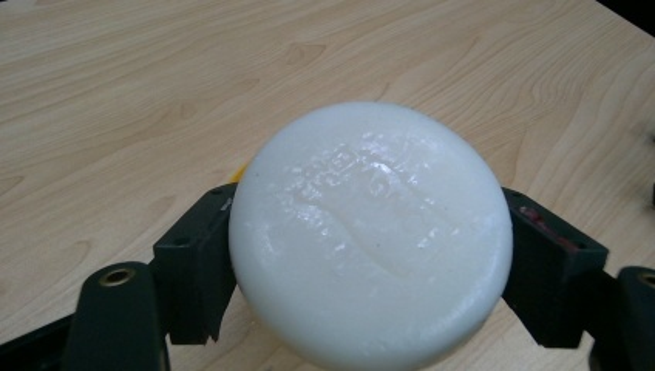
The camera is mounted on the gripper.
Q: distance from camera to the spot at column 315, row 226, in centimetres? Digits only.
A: 6.7
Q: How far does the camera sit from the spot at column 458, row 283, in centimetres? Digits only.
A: 6.3
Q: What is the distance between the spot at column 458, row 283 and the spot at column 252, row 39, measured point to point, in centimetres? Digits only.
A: 27.3
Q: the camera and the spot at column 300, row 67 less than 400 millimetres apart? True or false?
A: True
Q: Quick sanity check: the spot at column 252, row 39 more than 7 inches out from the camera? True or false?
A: True
